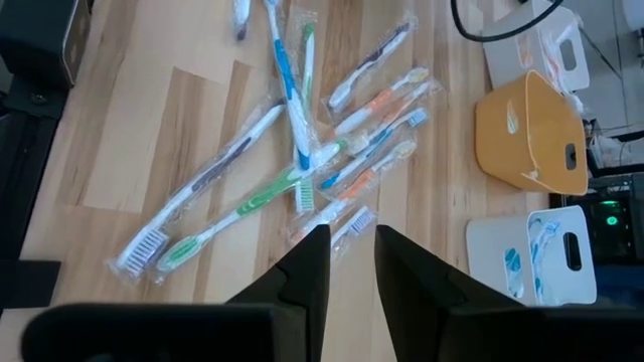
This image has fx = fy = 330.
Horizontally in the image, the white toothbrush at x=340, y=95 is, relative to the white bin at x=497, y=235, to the left.
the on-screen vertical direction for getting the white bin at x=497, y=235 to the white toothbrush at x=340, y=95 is up
